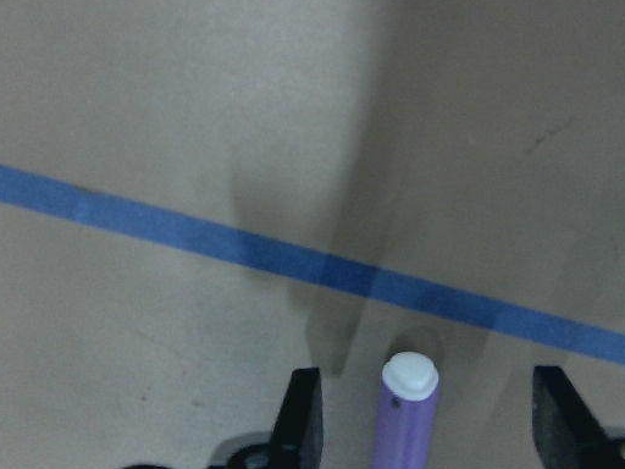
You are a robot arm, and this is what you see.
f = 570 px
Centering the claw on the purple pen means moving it 5mm left and 9mm up.
